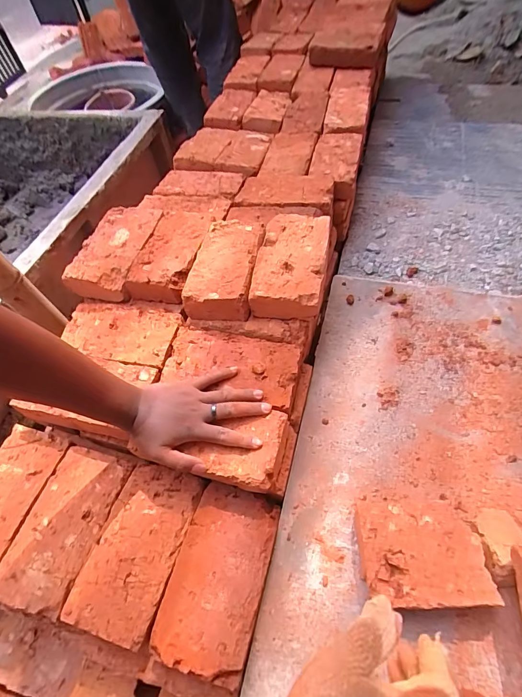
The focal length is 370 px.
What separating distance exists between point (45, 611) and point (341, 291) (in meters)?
0.644

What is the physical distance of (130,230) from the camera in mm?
656

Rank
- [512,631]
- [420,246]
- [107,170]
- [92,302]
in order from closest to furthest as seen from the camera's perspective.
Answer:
[512,631]
[92,302]
[420,246]
[107,170]

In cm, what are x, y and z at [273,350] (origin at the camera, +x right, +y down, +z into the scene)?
(1.9, 0.3, 55.3)

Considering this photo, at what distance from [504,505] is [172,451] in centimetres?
42.5

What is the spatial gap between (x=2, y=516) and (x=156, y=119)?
1.141m

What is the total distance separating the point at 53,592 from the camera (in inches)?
17.47

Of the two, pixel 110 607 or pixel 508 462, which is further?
pixel 508 462

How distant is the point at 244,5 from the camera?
4.500 feet

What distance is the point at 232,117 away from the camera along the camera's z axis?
914 millimetres

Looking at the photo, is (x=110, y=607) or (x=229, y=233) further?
(x=229, y=233)

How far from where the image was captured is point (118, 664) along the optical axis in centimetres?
43.5

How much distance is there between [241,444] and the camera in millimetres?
467

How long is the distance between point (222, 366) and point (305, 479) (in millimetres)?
198

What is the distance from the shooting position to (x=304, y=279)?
548 mm

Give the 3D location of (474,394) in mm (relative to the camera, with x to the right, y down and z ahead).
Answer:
(321, 69, 554)

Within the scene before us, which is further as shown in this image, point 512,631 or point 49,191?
point 49,191

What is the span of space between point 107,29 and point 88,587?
6.499 feet

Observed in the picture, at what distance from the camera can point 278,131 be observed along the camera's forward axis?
2.979 ft

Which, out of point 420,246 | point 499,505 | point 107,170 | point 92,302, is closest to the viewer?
point 499,505

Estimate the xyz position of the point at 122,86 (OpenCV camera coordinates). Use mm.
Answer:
(-583, -1100, 1548)

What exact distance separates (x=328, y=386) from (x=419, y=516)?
0.743 ft

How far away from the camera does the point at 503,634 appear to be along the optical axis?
39.8 centimetres
